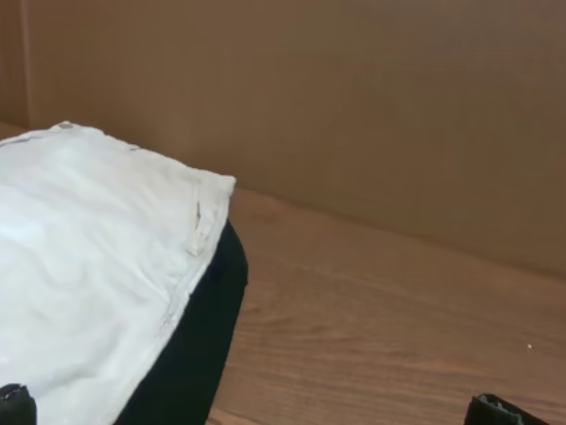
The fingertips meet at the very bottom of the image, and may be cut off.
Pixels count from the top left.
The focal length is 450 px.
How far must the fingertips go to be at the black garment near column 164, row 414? 20.8 cm.
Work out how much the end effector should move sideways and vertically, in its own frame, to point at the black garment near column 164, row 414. 5.7 cm left and 14.5 cm down.
